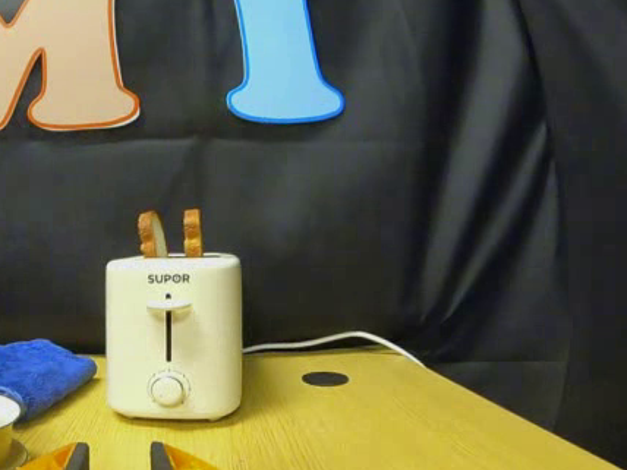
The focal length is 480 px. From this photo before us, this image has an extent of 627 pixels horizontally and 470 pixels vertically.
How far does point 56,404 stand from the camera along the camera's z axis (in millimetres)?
402

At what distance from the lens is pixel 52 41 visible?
533 millimetres

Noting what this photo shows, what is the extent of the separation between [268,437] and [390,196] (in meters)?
0.420

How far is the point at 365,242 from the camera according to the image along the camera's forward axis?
0.675 m

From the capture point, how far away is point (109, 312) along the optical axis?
15.73 inches

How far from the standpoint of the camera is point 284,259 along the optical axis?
0.650 meters

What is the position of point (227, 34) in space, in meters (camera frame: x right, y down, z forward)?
(-0.101, -0.331, 0.620)

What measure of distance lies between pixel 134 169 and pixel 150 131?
0.065 m

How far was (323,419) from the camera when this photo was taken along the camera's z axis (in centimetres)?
42.7

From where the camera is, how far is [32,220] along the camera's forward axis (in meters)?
0.553

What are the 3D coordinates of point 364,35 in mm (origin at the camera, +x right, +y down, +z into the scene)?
(104, -340, 671)

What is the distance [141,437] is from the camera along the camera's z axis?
35.9cm

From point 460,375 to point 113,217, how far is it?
23.90 inches

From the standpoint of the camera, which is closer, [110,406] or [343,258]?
[110,406]

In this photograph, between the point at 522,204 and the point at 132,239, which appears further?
the point at 522,204

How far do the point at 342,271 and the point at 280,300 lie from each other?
10.0 cm

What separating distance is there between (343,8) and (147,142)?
398mm

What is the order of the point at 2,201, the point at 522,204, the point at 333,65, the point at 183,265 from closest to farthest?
the point at 183,265
the point at 2,201
the point at 333,65
the point at 522,204

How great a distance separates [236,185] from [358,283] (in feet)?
0.774

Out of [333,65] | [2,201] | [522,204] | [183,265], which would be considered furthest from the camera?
[522,204]

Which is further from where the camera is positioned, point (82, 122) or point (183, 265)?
point (82, 122)

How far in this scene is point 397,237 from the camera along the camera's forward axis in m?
0.686

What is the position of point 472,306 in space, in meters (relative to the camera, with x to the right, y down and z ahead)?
(0.265, 0.122, 0.720)
